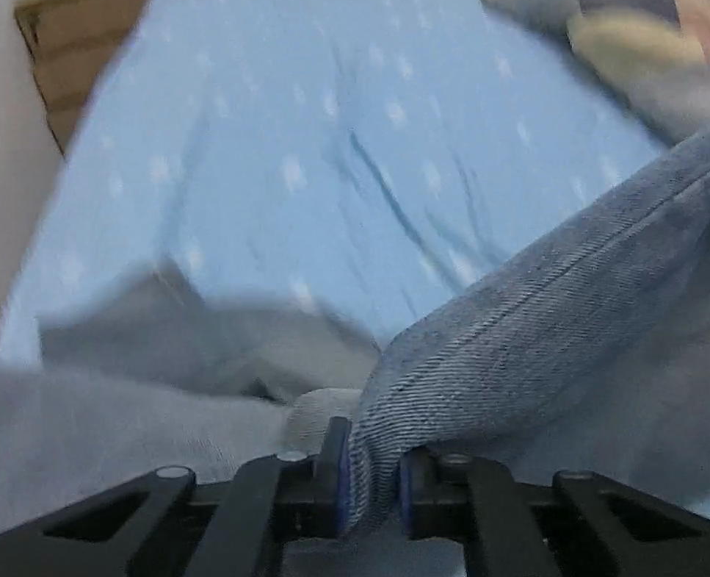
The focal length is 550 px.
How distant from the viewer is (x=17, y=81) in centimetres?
109.1

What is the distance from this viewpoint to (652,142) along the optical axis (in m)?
0.589

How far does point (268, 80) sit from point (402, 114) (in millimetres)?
201

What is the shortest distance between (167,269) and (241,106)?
0.282 m

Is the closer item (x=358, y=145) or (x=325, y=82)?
(x=358, y=145)

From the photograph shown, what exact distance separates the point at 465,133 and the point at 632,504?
576 mm

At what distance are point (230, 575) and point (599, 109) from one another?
2.335ft

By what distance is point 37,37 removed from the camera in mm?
1078

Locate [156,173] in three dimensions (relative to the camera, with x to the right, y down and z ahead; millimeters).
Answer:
(-227, -132, 592)

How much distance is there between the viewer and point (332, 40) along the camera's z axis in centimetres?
77.0

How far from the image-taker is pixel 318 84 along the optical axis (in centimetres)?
68.8

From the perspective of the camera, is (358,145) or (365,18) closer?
(358,145)

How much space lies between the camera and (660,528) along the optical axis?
73mm

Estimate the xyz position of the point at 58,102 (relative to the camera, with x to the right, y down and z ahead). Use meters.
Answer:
(-0.778, -0.489, 1.225)

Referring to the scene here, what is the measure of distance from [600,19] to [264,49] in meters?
0.486

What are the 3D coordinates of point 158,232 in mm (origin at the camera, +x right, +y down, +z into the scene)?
(-199, -57, 531)

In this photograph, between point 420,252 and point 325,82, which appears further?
point 325,82

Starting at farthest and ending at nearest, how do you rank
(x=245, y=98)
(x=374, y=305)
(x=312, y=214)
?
(x=245, y=98)
(x=312, y=214)
(x=374, y=305)

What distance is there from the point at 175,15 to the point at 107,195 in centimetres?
51.4

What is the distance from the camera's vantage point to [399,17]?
818 millimetres

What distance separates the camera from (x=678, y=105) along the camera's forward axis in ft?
1.777

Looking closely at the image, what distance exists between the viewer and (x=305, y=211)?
53.8 cm

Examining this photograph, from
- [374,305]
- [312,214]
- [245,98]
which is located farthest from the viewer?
[245,98]
